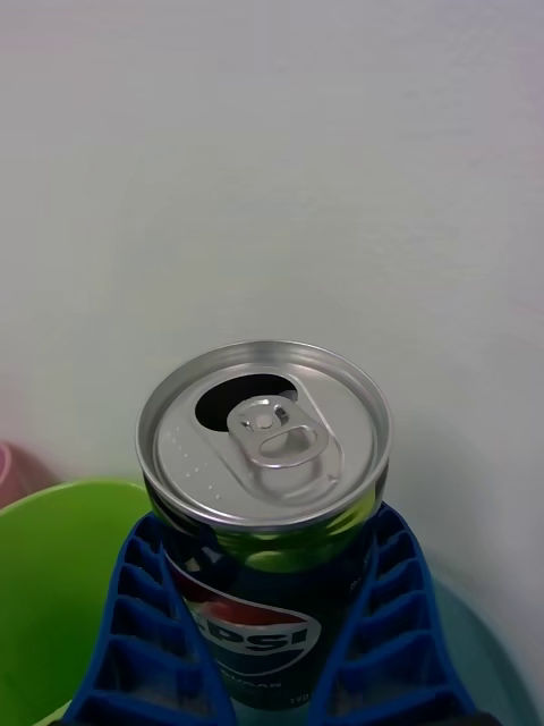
For the spot at pixel (448,279) and the spot at pixel (443,108), which is farther from the camera?

spot at pixel (448,279)

What's the as-the-crow-flies distance from the spot at pixel (443,108) to the spot at pixel (325,10) in mm? Leave out the unit.

49

So how far away from us is the spot at pixel (170,359) in this picture in mm? Leave out the unit.

248

